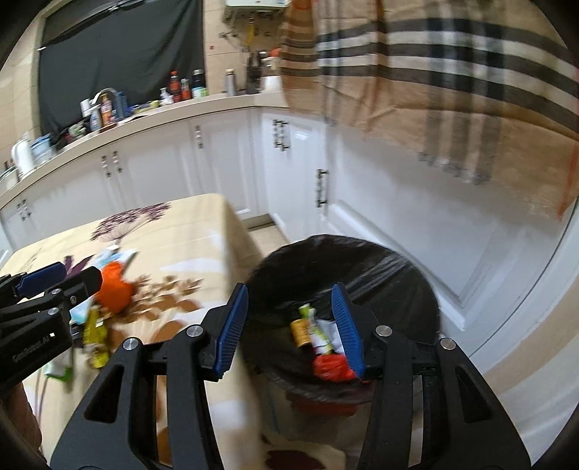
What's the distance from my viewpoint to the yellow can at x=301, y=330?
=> 339 mm
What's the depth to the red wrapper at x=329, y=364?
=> 279 mm
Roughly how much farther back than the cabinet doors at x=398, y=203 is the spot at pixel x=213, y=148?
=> 610 mm
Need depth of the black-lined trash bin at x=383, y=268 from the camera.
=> 339 mm
